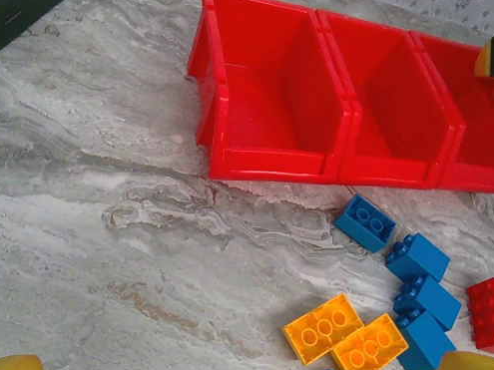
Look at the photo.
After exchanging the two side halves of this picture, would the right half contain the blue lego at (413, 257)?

No.

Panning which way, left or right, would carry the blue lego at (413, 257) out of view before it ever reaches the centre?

Left.

